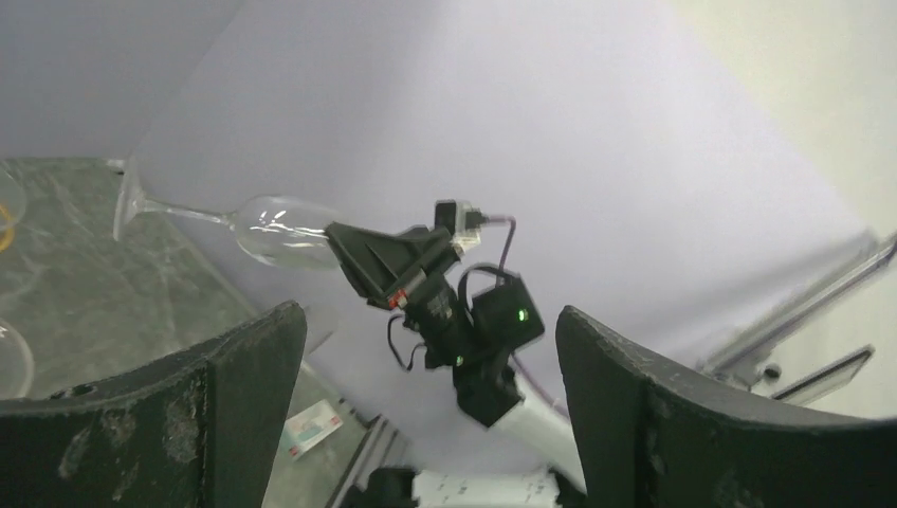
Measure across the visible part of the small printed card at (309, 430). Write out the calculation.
Physical size ≈ 5.4 cm
Edge pixels: (297, 415), (319, 443)
Apparent size = sqrt((319 - 297)^2 + (443 - 415)^2) = 36 px
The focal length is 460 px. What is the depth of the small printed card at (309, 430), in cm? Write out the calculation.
Distance from the camera = focal length * physical size / apparent size = 460 * 5.4 / 36 = 69.0 cm
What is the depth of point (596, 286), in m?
0.797
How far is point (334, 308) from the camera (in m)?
0.876
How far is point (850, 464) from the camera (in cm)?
4.4
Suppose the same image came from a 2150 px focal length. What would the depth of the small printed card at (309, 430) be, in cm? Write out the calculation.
Distance from the camera = focal length * physical size / apparent size = 2150 * 5.4 / 36 = 322.5 cm
